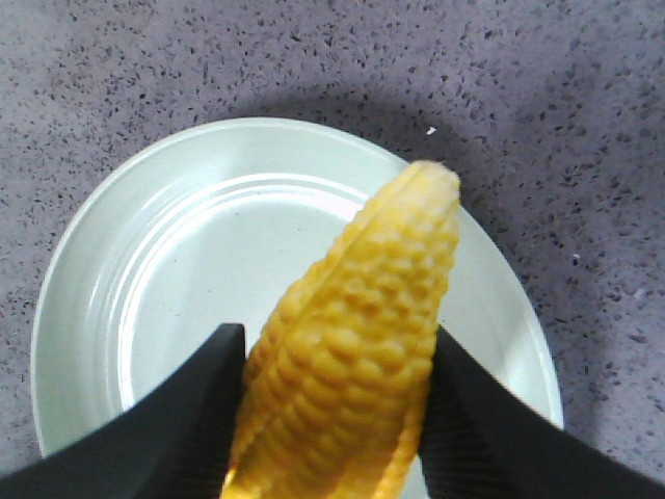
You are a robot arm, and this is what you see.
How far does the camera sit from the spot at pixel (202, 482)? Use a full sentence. In this image, the depth of the spot at pixel (202, 482) is roughly 6.0 cm.
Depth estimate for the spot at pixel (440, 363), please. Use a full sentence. The image puts the spot at pixel (440, 363) at a depth of 9.9 cm.
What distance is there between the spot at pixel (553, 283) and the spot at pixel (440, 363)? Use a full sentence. The distance separating the spot at pixel (553, 283) and the spot at pixel (440, 363) is roughly 8.2 cm.
